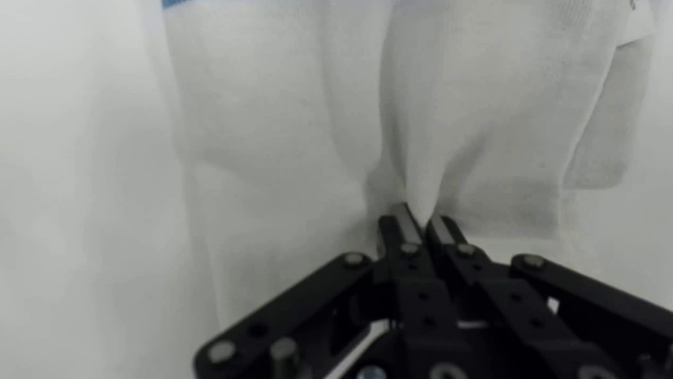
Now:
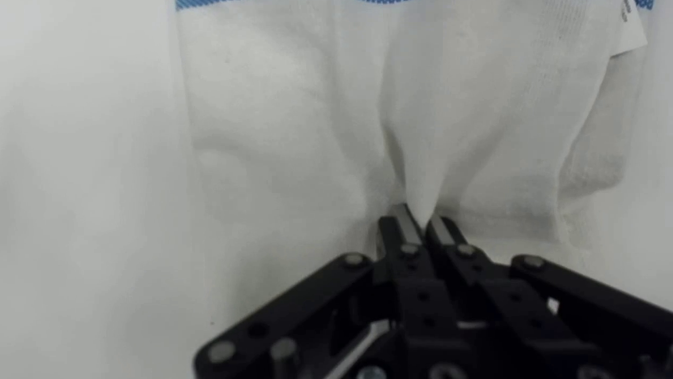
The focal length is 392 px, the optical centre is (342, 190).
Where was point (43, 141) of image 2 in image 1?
out of view
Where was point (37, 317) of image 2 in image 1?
[27, 127]
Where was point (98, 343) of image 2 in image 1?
[102, 150]
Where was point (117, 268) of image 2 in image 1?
[111, 61]
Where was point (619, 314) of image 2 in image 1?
on the gripper
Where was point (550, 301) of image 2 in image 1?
on the gripper
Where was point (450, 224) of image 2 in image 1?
on the gripper
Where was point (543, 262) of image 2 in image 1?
on the gripper
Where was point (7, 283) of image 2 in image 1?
out of view
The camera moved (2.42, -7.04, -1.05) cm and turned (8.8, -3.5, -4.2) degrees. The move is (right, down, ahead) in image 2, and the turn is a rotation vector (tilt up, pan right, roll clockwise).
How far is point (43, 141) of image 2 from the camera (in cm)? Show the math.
Same point in image 1: out of view, so can't triangulate
Depth ≈ 18.4 cm
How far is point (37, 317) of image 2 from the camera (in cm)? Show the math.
Same point in image 1: (27, 127)
Lens distortion: small
Without the rotation = (27, 127) rotated by (-8.8, 3.5, 4.2) degrees = (72, 169)
Shift in y = 169 - 317 = -148 px
Pixels from centre = 169 - 190 = -21 px
Depth = (focal length × move down - pixels from centre × move ahead) / shift = (392 × (-7.04) - (-21) × (-1.05)) / (-148) = (-2759.68 - 22.05) / (-148) = -2781.73 / (-148) = 18.8 cm
